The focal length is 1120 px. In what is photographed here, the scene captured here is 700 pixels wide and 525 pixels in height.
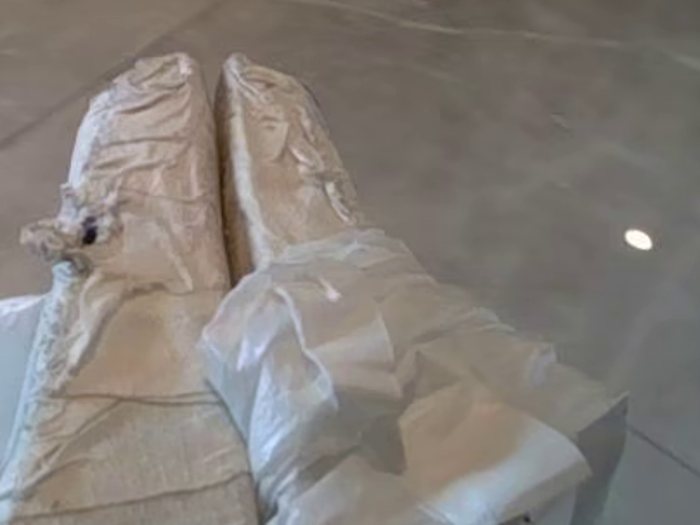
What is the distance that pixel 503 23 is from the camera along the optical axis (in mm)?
1240

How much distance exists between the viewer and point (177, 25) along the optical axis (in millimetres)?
1178

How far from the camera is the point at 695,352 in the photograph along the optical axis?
97.8 cm

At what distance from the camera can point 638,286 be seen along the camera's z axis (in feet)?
3.328

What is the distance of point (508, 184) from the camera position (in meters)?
1.078

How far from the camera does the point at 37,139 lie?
3.416 ft

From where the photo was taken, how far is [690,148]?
1.141 metres

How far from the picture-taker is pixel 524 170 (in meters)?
1.091

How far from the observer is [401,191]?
3.460 ft
